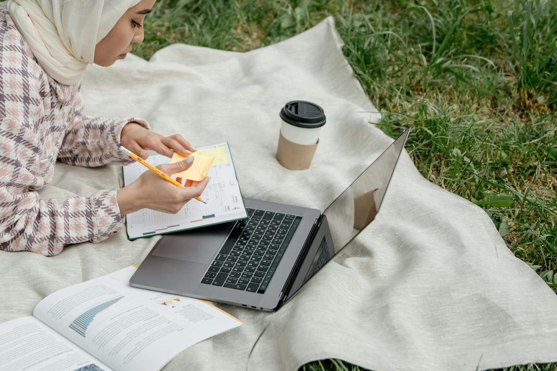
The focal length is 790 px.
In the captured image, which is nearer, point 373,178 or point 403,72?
point 373,178

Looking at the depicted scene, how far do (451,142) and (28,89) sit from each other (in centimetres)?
182

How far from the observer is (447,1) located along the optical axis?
4259 millimetres

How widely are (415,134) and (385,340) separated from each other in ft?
4.42

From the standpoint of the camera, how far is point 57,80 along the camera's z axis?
8.46ft

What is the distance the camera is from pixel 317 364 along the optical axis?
2275 millimetres

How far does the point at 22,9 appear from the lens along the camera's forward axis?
95.4 inches

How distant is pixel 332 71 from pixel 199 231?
58.2 inches

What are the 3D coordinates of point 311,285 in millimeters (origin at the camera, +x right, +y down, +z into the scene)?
(102, 312, 2478)

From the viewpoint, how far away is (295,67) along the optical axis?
3.98 metres

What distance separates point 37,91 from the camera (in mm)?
2436

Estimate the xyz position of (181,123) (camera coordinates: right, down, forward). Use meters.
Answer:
(-0.43, -0.28, 3.51)

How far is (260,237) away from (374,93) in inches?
53.4

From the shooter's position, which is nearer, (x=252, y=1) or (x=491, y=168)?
(x=491, y=168)

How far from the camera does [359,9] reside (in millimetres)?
4520

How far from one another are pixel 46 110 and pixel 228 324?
36.8 inches

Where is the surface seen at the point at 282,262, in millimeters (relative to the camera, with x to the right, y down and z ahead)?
(12, 254, 2630)

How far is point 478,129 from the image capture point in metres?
3.53

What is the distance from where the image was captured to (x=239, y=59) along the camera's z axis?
13.2 ft

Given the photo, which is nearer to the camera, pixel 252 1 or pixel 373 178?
pixel 373 178

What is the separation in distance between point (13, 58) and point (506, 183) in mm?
1960

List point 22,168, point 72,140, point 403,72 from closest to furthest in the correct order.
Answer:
point 22,168 < point 72,140 < point 403,72

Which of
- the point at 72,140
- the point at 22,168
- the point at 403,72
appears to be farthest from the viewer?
the point at 403,72
